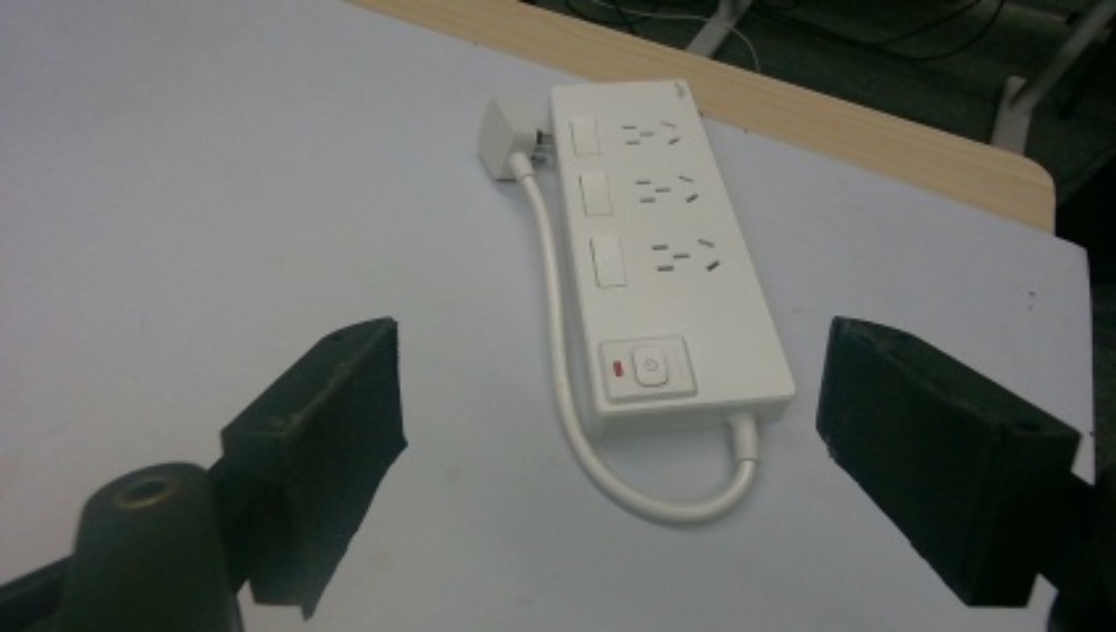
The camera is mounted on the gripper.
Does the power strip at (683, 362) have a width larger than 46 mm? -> Yes
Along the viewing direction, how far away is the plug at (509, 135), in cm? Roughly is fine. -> 31 cm
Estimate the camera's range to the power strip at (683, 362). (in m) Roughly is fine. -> 0.24 m
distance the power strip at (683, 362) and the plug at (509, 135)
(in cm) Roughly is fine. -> 16 cm
